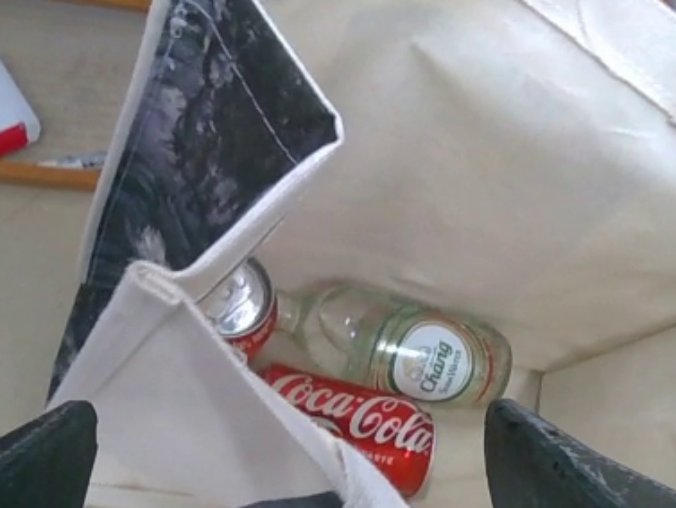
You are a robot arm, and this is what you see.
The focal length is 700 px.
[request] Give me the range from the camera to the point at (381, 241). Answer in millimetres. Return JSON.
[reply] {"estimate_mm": 408}
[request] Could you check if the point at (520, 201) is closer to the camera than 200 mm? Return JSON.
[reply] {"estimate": false}
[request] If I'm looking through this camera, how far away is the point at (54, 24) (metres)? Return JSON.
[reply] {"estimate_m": 0.539}
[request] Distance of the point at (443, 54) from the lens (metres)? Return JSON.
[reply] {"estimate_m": 0.285}
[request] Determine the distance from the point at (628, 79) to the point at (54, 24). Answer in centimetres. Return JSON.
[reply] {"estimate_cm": 43.6}
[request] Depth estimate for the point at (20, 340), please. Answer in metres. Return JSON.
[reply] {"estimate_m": 0.433}
